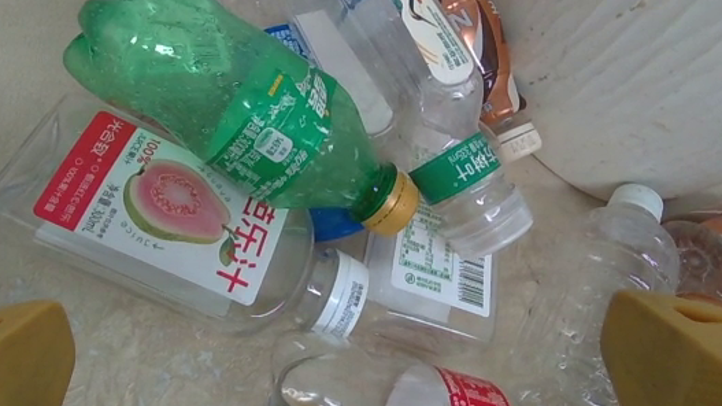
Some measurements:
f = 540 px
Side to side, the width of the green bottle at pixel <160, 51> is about 0.056 metres.
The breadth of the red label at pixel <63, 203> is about 0.018 metres.
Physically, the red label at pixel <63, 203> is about 0.050 metres in length.
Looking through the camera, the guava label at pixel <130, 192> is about 0.215 metres away.
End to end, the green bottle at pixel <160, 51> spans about 0.159 metres.
